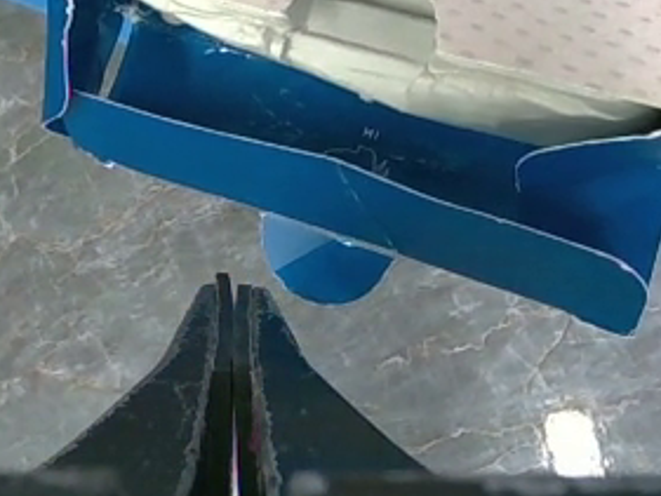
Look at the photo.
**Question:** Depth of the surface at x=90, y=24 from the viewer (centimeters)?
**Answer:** Roughly 16.9 cm.

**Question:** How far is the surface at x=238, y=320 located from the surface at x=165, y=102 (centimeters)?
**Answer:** Looks like 6.8 cm.

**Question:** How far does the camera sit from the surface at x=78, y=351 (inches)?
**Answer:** Estimated at 18.6 in.

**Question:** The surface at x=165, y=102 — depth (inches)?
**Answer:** It's about 7.0 in away.

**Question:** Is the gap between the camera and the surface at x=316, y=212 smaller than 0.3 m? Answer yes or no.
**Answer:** yes

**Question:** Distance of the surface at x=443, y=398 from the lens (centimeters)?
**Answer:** Looks like 43.9 cm.

